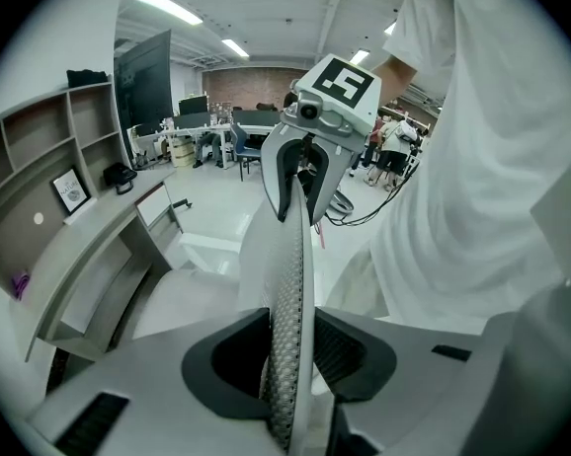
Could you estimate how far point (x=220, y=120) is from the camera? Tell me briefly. 7.1 feet.
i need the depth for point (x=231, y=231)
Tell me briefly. Looks like 4.7 feet.
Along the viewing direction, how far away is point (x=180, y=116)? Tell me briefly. Looks like 6.7 feet.
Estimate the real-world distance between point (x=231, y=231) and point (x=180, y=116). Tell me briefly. 8.4 feet
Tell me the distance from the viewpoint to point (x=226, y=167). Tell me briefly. 8.7 feet from the camera.
